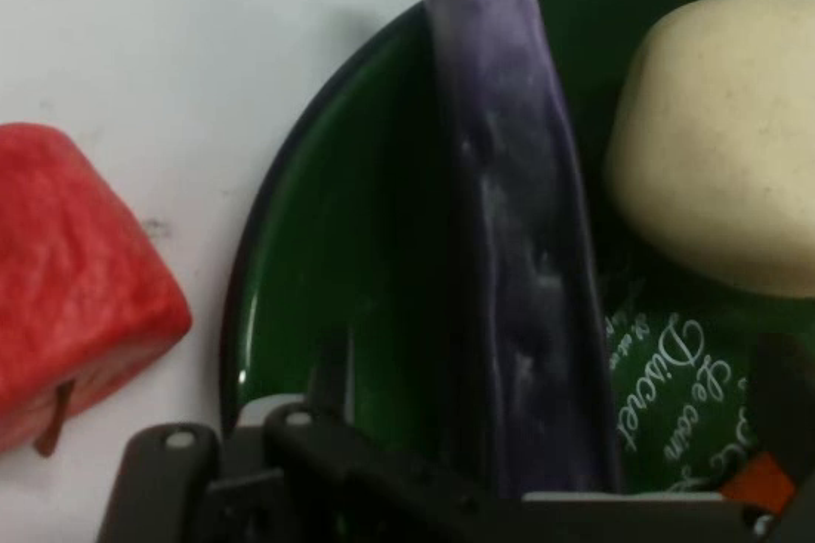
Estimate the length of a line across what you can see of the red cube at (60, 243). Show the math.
Real span ≈ 6.9 cm
Edges: (60, 132), (60, 432)
Apparent span = 432 - 132 = 300 px
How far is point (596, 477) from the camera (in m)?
0.18
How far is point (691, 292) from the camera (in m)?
0.24
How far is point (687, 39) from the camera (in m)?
0.20
